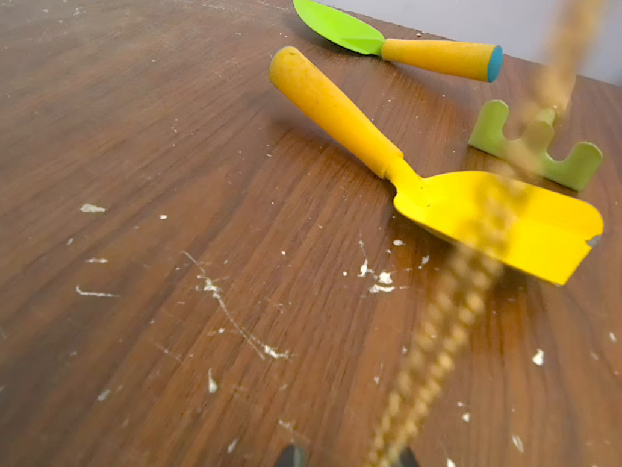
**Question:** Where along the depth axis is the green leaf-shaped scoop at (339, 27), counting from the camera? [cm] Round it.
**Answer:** 38 cm

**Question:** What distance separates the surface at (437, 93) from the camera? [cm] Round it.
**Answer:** 32 cm

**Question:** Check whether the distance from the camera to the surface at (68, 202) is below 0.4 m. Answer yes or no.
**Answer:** yes

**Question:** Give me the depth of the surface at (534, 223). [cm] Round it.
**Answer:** 19 cm

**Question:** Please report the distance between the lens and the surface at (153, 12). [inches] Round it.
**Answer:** 15 in

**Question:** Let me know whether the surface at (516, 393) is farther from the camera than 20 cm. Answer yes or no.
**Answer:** no

